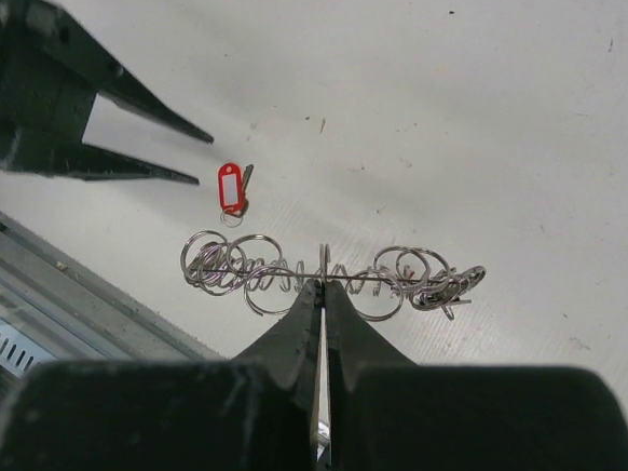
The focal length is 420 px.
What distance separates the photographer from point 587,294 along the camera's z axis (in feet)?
1.106

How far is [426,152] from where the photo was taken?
376 mm

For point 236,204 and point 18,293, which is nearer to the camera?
point 236,204

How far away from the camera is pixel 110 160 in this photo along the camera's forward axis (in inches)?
9.41

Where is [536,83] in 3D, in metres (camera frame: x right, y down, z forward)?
(0.199, -0.136, 0.366)

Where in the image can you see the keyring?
(231, 189)

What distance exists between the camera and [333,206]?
1.264 ft

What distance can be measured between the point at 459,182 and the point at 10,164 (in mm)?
319

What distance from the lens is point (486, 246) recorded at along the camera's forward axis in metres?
0.357

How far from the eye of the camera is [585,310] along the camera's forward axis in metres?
0.336

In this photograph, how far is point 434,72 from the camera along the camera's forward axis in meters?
0.384

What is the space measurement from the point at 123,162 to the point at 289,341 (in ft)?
0.654

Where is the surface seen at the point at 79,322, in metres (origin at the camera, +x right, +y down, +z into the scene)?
(-0.232, 0.086, 0.420)

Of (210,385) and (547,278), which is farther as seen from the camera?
(547,278)

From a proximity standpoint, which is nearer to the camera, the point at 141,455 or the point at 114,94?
the point at 141,455

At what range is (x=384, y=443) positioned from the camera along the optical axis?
0.103ft

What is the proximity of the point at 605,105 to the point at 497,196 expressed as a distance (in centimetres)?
12.2

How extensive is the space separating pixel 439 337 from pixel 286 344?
0.296m
